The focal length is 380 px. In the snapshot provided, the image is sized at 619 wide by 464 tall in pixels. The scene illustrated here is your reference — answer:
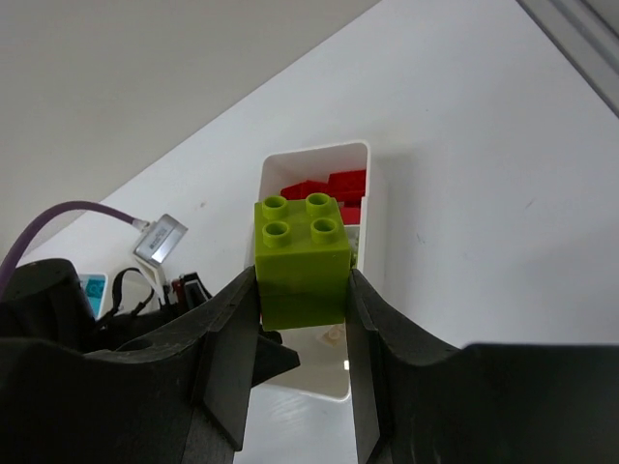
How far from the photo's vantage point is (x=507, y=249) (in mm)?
401

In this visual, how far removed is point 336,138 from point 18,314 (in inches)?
16.00

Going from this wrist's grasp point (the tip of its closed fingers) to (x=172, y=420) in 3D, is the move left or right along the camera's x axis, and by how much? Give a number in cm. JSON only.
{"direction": "left", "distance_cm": 1.8}

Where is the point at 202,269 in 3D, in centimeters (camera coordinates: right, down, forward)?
(-17.9, 6.2, 58.7)

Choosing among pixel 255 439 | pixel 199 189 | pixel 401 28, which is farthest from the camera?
pixel 199 189

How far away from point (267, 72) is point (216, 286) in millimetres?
348

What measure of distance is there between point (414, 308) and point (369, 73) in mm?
330

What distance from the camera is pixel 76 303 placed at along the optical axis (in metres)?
0.284

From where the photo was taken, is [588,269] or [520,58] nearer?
[588,269]

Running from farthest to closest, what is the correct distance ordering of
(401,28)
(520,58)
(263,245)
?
1. (401,28)
2. (520,58)
3. (263,245)

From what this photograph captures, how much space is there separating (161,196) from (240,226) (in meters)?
0.198

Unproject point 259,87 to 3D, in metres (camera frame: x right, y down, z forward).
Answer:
(-0.097, -0.236, 0.629)

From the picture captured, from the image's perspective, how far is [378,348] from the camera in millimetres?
74

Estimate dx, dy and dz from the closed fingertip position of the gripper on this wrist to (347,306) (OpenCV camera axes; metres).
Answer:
(0.016, 0.008, -0.017)

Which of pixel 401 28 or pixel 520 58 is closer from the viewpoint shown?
pixel 520 58

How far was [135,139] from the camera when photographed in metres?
0.643

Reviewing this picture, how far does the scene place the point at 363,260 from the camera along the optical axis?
38.0 cm

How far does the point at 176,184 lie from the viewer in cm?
66.4

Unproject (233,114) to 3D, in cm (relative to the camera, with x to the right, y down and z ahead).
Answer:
(-14.3, -19.4, 64.1)

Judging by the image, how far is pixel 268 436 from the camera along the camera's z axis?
47.0 centimetres

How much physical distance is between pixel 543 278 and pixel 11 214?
86.9cm

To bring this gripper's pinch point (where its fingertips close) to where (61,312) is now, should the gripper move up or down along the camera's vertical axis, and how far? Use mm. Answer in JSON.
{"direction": "down", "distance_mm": 42}

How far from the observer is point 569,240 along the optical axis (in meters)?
0.378

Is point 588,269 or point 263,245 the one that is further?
point 588,269

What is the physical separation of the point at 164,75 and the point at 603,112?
0.557m

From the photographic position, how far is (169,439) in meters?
0.064

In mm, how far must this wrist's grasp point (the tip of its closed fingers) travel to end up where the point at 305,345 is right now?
350
